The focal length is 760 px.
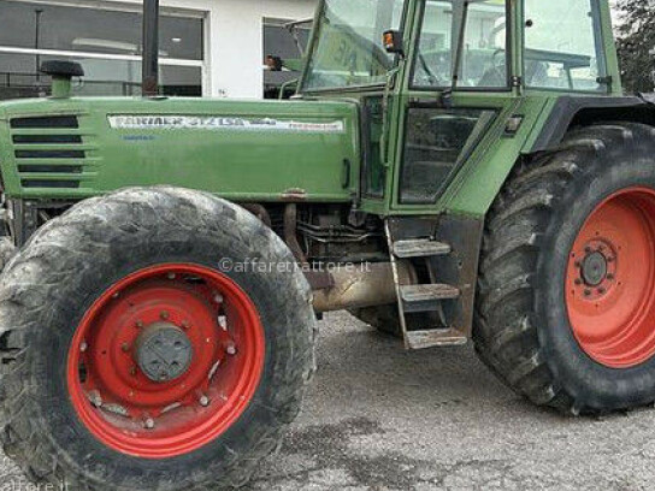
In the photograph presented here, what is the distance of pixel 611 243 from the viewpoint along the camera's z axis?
413 centimetres

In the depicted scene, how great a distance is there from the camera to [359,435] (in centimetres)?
358

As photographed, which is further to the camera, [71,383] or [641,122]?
[641,122]

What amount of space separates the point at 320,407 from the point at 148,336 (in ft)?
4.31

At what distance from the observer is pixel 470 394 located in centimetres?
415

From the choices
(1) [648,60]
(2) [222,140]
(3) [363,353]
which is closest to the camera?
(2) [222,140]

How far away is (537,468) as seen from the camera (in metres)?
3.23

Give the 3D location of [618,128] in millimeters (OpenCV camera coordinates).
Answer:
(1476, -596, 3780)

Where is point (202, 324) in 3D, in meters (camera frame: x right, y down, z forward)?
(-0.50, 0.31, 3.06)

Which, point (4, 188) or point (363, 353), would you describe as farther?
point (363, 353)

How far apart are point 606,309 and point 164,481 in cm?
258

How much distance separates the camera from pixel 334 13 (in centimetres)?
435

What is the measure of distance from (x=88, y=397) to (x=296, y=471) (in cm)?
89

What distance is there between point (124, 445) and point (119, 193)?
0.94 meters

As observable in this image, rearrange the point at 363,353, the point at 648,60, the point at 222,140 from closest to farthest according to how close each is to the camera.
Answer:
the point at 222,140, the point at 363,353, the point at 648,60

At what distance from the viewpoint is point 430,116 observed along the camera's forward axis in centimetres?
375

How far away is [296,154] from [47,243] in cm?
144

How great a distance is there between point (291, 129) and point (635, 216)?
1980 millimetres

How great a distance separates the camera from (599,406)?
12.3 ft

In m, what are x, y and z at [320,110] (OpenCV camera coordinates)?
(-0.03, -0.69, 3.82)

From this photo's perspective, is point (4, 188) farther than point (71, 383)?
Yes

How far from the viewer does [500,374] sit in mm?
3756

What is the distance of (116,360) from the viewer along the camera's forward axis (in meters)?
2.95
